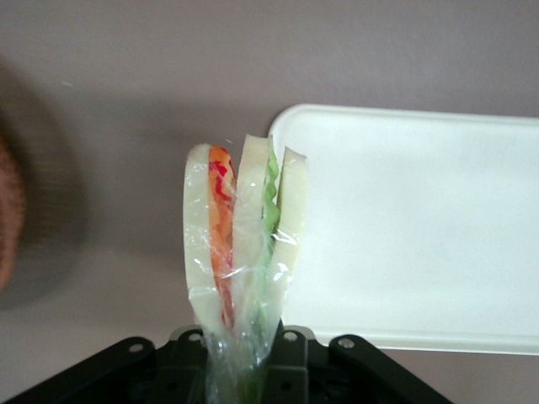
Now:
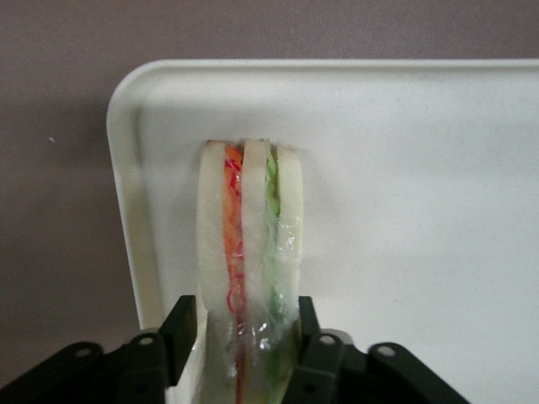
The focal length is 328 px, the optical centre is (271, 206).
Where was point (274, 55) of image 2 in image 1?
[362, 104]
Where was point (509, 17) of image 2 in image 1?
[493, 93]
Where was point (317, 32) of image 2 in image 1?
[387, 94]
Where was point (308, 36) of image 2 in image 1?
[382, 96]
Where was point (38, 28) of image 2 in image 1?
[235, 82]
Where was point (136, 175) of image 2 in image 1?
hidden
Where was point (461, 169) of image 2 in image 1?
[461, 175]
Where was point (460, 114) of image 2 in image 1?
[462, 143]
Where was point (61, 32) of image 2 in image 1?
[247, 85]
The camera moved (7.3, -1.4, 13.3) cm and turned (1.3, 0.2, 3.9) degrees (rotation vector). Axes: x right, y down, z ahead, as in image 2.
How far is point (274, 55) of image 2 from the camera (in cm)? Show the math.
Same point in image 1: (362, 104)
Lens distortion: small
Corrected for the turn = (362, 104) rotated by (-1.3, -0.2, -3.9) degrees = (353, 106)
Disparity in x = 353 - 274 = 79 px
Pixels from centre = 353 - 271 = 82 px
Depth = (focal length * move right - pixels from centre * move ahead) / disparity = (328 * 7.3 - 82 * 13.3) / 79 = (2394.4 - 1090.6) / 79 = 1303.8 / 79 = 16.5 cm
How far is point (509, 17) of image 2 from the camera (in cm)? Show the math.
Same point in image 1: (493, 93)
Lens distortion: small
Corrected for the turn = (493, 93) rotated by (-1.3, -0.2, -3.9) degrees = (482, 87)
Disparity in y = 87 - 17 = 70 px
Pixels from centre = 87 - 206 = -119 px
Depth = (focal length * move down - pixels from centre * move ahead) / disparity = (328 * (-1.4) - (-119) * 13.3) / 70 = (-459.2 - (-1582.7)) / 70 = 1123.5 / 70 = 16.1 cm
